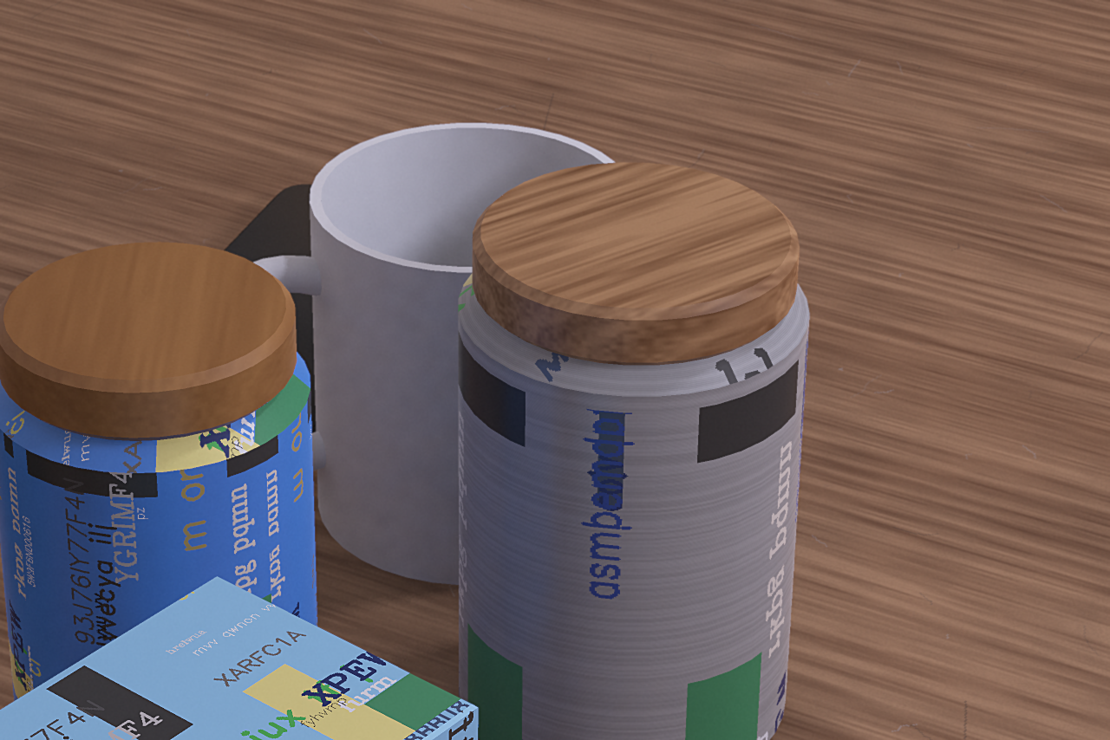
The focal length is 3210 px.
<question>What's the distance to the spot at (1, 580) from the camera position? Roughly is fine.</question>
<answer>872 millimetres, roughly.</answer>
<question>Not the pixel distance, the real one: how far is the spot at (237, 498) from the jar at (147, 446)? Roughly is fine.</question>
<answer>Close to 23 millimetres.</answer>
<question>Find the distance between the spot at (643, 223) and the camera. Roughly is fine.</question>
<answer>Depth: 758 millimetres.</answer>
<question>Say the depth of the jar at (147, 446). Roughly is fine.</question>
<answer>That's 677 millimetres.</answer>
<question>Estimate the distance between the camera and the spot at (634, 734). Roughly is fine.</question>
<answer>Close to 777 millimetres.</answer>
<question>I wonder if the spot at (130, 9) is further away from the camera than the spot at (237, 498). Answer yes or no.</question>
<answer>Yes.</answer>
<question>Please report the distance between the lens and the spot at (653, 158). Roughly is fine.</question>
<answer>1096 millimetres from the camera.</answer>
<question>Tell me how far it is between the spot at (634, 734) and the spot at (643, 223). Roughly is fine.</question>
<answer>approx 124 millimetres</answer>
